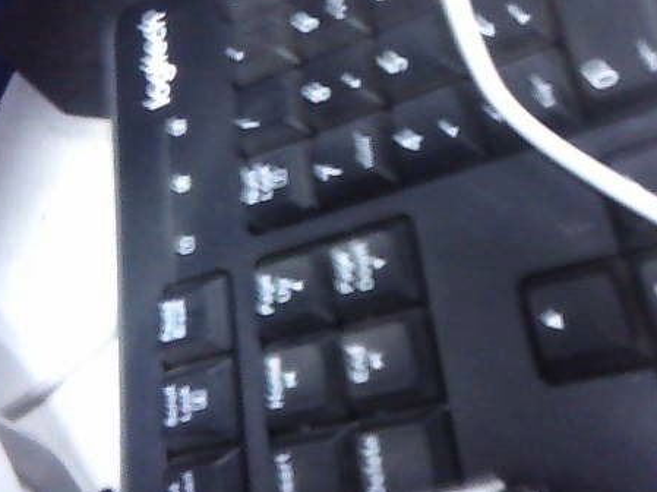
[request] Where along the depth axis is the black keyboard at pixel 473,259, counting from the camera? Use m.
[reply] 0.128 m
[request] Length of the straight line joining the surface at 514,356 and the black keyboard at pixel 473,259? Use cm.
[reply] 2.0 cm
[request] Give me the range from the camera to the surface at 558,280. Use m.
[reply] 0.118 m
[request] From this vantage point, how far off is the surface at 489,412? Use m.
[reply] 0.120 m
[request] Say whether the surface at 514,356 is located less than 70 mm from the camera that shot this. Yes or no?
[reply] No
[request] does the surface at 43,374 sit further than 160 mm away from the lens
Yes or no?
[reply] Yes
